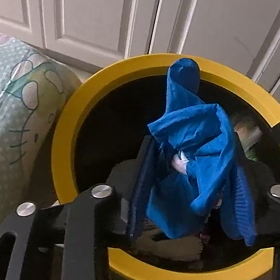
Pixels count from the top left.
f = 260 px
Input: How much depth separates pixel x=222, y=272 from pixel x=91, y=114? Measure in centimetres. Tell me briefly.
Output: 9.5 centimeters behind.
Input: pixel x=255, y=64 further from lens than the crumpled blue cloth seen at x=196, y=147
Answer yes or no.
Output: Yes
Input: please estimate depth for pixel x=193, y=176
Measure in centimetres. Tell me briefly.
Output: Approximately 11.8 centimeters.
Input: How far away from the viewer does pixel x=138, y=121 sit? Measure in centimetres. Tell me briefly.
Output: 36.4 centimeters.
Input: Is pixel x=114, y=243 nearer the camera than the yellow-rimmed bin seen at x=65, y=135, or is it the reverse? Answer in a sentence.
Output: That would be pixel x=114, y=243.
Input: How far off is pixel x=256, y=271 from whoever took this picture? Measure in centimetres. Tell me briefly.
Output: 17.6 centimeters from the camera.
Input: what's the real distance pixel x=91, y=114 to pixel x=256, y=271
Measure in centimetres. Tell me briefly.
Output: Looks like 22.3 centimeters.
